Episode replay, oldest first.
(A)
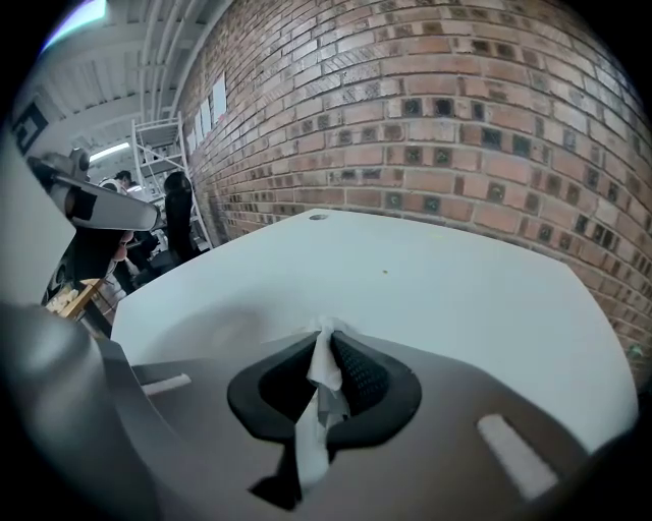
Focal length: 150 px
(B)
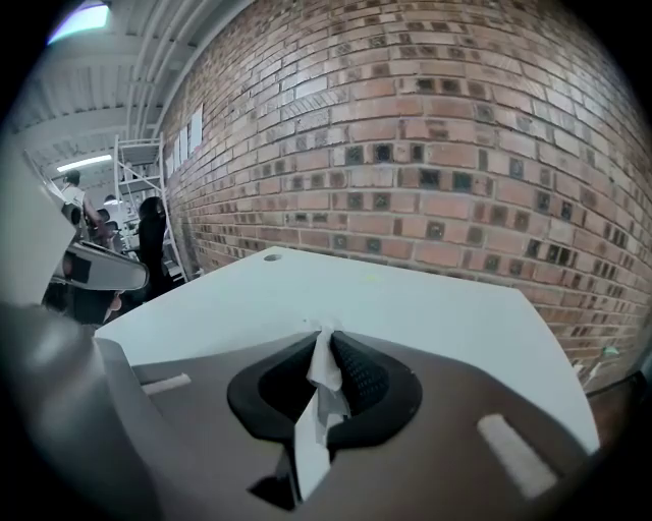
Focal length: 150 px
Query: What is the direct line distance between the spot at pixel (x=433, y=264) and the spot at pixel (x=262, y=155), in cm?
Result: It comes to 66.5 cm.
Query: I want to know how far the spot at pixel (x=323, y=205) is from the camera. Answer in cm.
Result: Looks like 44.5 cm.
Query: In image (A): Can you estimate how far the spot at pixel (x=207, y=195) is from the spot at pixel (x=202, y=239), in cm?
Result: 129.1 cm
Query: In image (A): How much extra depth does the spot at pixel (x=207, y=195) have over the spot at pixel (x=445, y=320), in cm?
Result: Approximately 115.8 cm.
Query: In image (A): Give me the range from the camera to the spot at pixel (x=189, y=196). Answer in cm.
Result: Roughly 107.7 cm.
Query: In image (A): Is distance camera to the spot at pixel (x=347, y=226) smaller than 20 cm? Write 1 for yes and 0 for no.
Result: 0
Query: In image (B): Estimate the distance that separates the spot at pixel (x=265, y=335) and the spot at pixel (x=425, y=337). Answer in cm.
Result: Around 22.7 cm, point to point.
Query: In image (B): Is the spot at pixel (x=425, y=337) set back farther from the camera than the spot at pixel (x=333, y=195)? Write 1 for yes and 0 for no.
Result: 0
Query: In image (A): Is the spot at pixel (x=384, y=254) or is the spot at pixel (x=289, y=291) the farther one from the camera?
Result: The spot at pixel (x=384, y=254) is further.
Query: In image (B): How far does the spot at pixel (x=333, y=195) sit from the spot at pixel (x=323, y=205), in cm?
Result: 4.3 cm or so.
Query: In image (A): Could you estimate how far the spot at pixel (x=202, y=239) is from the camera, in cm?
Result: Looks like 216.3 cm.
